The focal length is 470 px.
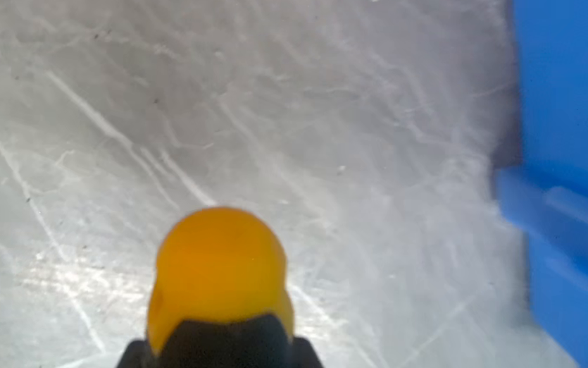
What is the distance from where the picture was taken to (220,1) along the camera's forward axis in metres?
0.14

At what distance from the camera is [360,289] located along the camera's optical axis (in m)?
0.17

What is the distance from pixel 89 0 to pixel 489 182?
0.466 feet

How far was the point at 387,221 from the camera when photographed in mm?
170

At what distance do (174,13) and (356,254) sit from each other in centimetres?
9.6

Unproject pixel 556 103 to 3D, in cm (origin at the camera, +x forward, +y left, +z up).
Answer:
(14.9, -7.5, 2.4)

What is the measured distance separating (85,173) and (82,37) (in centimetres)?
3.9

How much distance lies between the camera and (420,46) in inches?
6.07

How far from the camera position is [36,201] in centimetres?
14.0

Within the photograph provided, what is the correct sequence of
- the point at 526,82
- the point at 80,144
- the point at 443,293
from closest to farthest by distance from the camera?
the point at 80,144, the point at 526,82, the point at 443,293

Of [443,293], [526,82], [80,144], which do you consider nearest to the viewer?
[80,144]

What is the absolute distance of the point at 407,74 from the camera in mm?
156

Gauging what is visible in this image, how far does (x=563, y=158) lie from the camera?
15.3cm

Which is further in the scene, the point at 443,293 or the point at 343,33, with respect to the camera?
the point at 443,293

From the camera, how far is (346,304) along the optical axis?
176 millimetres

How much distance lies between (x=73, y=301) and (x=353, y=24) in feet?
0.40

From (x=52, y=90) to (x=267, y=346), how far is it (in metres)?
0.10

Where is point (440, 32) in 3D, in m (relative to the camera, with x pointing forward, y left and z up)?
(0.154, -0.046, 0.046)

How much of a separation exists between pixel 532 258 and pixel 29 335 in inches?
6.66

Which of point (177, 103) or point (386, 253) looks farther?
point (386, 253)

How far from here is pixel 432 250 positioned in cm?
17.7

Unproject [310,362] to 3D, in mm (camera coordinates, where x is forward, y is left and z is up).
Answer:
(80, -2, -25)
